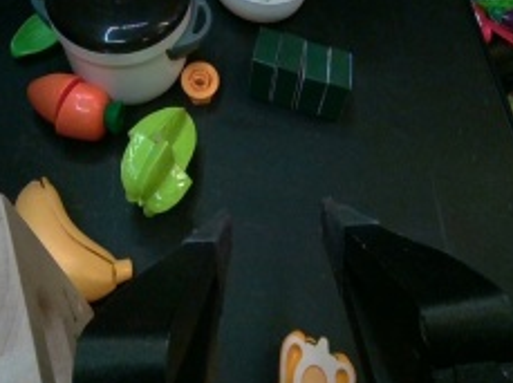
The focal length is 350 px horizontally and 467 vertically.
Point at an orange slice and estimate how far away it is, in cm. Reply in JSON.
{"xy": [202, 83], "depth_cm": 34.0}
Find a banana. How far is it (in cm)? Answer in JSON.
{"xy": [68, 247], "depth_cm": 23.9}
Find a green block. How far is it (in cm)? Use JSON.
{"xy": [303, 72], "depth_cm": 32.2}
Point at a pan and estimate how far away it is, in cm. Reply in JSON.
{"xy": [117, 16], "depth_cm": 27.5}
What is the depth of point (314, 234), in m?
0.30
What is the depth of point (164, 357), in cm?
5.7
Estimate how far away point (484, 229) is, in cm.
32.9
